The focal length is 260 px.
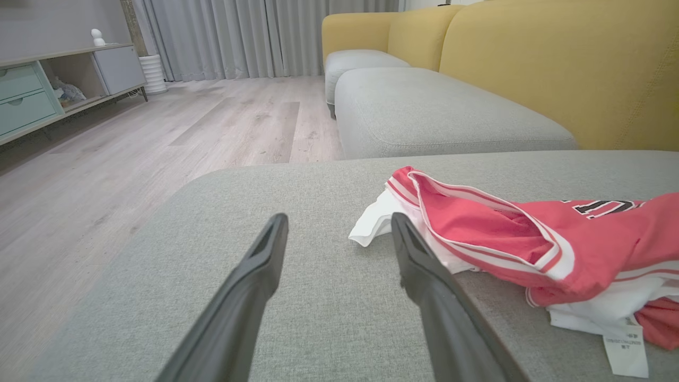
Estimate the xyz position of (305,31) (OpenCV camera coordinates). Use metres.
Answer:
(-0.419, -2.116, 3.150)

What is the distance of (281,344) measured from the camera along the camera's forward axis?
0.189 meters

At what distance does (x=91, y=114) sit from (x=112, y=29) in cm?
90.5

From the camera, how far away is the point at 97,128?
1.783 metres

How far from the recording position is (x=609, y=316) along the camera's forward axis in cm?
17.5

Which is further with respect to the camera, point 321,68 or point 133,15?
point 321,68

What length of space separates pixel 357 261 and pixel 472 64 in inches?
51.41

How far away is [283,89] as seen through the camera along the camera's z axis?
2.682 meters

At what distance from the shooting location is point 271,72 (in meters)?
3.341

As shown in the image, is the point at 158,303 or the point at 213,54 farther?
the point at 213,54

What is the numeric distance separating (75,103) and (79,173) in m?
0.961

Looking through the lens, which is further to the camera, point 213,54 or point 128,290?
point 213,54

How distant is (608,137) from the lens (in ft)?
2.031

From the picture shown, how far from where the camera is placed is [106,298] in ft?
0.783

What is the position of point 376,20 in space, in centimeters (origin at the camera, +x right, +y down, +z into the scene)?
(35.6, -175.0, 244.7)

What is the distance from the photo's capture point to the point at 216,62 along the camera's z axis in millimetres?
3212

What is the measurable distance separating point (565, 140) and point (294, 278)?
0.768 m

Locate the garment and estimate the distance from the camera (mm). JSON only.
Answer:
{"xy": [504, 238], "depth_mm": 221}
